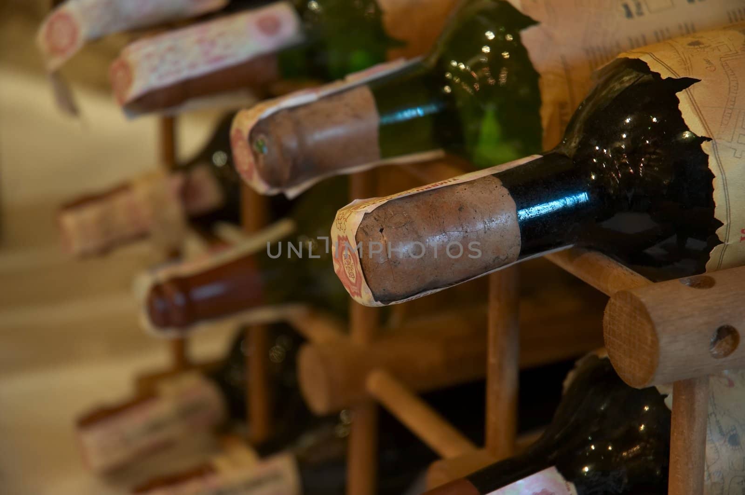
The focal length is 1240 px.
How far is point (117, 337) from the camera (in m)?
0.72
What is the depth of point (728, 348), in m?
0.32
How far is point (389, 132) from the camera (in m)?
0.38
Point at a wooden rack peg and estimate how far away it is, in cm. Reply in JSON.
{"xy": [256, 335], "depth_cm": 53.9}
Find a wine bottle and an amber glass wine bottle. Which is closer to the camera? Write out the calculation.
Wine bottle: at (195, 406), depth ≈ 57.4 cm
Amber glass wine bottle: at (257, 271), depth ≈ 48.5 cm
Compare the depths: 48.5 < 57.4
Answer: amber glass wine bottle
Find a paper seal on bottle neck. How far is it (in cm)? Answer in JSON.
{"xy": [314, 135], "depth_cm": 37.2}
